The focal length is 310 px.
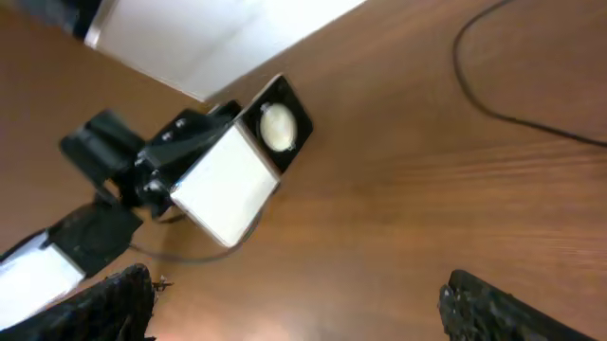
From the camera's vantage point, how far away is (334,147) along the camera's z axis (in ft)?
1.858

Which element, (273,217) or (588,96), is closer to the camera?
(588,96)

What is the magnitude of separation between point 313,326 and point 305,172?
268 mm

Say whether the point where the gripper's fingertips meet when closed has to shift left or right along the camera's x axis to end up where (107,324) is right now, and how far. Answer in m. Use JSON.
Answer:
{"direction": "left", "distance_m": 0.047}

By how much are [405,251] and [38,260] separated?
1.321 feet

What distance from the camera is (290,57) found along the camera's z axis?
2.602 ft

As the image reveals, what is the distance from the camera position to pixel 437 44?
477 mm

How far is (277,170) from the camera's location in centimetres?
28.9

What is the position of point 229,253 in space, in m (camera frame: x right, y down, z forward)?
(-0.162, 0.190, 0.696)

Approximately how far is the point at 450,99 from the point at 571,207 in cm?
19.7

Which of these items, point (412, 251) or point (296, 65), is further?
point (296, 65)

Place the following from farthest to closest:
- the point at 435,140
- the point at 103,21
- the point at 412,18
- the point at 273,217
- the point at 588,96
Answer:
the point at 103,21
the point at 273,217
the point at 412,18
the point at 435,140
the point at 588,96

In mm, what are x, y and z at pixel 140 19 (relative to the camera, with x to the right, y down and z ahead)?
(-411, -387, 785)

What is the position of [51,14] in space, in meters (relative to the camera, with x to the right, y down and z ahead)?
(-0.708, -0.441, 0.867)

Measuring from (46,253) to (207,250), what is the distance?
1.627 feet

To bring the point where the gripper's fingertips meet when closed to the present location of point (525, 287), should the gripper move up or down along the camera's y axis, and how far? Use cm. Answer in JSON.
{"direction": "down", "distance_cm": 8.3}

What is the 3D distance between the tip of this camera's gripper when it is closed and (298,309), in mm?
449

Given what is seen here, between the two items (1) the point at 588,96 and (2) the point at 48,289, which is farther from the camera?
(1) the point at 588,96

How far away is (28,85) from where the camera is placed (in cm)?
81.3

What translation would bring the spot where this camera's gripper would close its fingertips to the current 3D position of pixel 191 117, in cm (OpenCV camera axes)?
(-10.2, -8.3, 19.3)

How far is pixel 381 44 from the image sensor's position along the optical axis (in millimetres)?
568

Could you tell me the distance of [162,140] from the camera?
0.275 metres

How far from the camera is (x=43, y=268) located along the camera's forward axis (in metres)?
0.288

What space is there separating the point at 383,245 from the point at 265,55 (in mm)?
640

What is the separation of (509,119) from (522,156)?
5.0 centimetres

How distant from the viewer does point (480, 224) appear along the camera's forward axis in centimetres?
35.1

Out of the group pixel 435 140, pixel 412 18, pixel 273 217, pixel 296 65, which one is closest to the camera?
pixel 435 140
